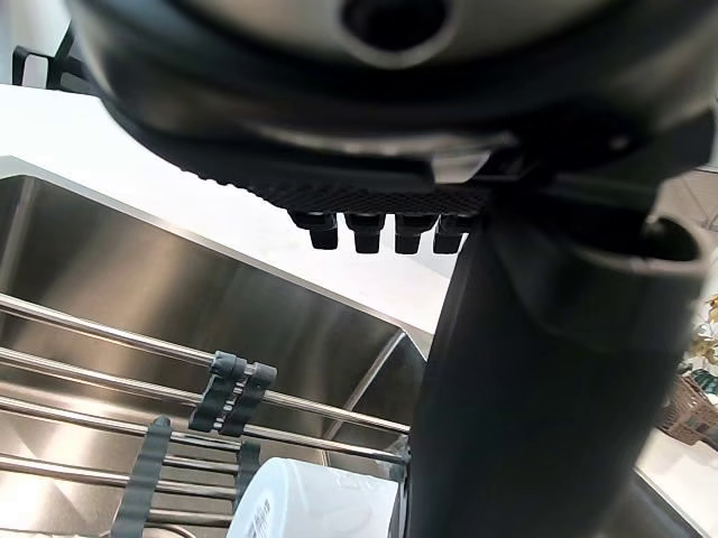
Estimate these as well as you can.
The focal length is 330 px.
Looking through the camera, the cup at pixel column 309, row 506 is about 14.5 cm away.
Seen from the camera, of the point at column 467, row 146 and the point at column 201, row 446 the further one is the point at column 201, row 446.
From the lens, the point at column 268, row 466 is about 15.5 cm away.
In the real scene, the cup at pixel column 309, row 506 and the point at column 591, row 383 are separated by 14.0 cm, point to point.
Between the point at column 364, row 380 and the point at column 324, row 43, the nearer to the camera turns out to be the point at column 324, row 43.
Between the point at column 364, row 380 and the point at column 408, row 129, the distance is 39.7 cm.
The range from the camera to the point at column 591, row 383 is 4.7 cm.
The segment joining the point at column 467, row 146 and the point at column 201, row 446 has a length of 20.3 cm.
